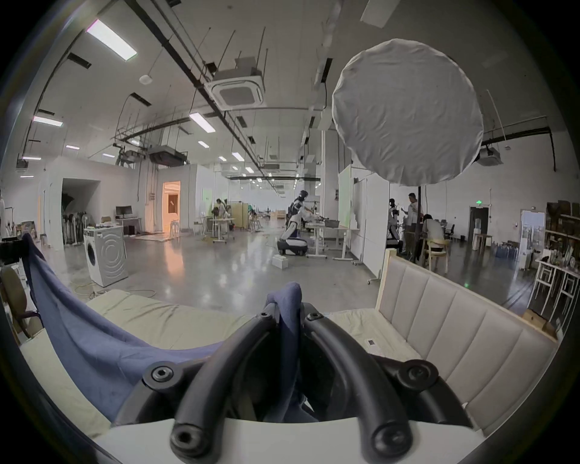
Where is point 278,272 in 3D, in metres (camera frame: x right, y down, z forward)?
(-0.210, 0.690, 2.891)

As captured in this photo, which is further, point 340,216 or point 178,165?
point 178,165

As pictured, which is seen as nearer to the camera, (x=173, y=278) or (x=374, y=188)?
(x=173, y=278)

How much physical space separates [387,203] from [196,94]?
6.46 meters

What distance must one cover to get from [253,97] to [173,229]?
538.6 centimetres

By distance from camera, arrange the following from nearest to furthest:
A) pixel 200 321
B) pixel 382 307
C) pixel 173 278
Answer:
pixel 200 321 → pixel 382 307 → pixel 173 278

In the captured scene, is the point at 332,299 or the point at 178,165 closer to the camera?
the point at 332,299

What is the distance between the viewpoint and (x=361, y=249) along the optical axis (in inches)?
132.29

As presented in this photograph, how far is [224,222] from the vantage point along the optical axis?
5882 millimetres

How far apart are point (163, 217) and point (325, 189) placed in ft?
22.07

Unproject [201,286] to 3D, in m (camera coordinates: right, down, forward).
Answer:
(-1.264, 0.768, 2.152)

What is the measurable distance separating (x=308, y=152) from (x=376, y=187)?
210.42 inches

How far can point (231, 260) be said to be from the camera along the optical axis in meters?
3.48

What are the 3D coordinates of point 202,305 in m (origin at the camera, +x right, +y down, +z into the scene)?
(-0.982, 0.828, 1.653)

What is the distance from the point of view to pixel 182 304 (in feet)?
5.24

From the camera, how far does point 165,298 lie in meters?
1.64

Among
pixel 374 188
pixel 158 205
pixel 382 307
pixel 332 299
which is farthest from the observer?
pixel 158 205

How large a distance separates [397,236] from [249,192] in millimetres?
6054

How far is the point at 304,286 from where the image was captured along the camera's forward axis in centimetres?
233.9

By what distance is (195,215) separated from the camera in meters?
6.32

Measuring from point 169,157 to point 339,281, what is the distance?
23.788 ft

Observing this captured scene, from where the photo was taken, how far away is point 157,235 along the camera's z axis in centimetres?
544.8

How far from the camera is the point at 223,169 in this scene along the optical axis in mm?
7334
